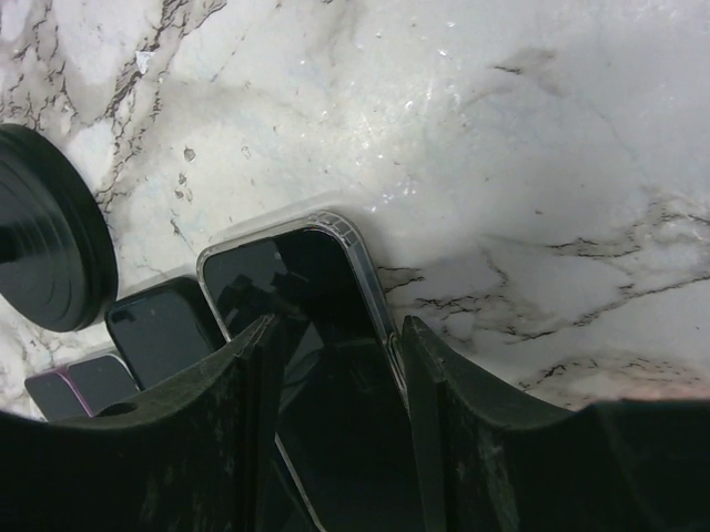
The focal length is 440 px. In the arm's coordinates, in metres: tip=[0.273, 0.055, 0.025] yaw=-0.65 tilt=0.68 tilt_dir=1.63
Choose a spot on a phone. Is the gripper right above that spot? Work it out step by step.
Phone: at (304, 270)
Where the gripper would land: (345, 322)
Gap right in the picture ~ -0.015 m
Gap up in the picture ~ 0.018 m
Picture right, in the arm's axes = (cos(yaw), sin(yaw)) = (cos(-0.65), sin(-0.65)) = (0.796, -0.605)
Picture up, in the arm's axes = (-sin(yaw), cos(yaw)) = (0.605, 0.796)
Move = gap right * picture right + gap up * picture up = -0.015 * (0.796, -0.605) + 0.018 * (0.605, 0.796) = (-0.001, 0.023) m
New position = tip + move = (0.273, 0.055) + (-0.001, 0.023) = (0.272, 0.078) m
Length of the move = sqrt((-0.001)**2 + 0.023**2) = 0.023 m
Lined up (within 0.02 m)? 0.023 >= 0.02, so no
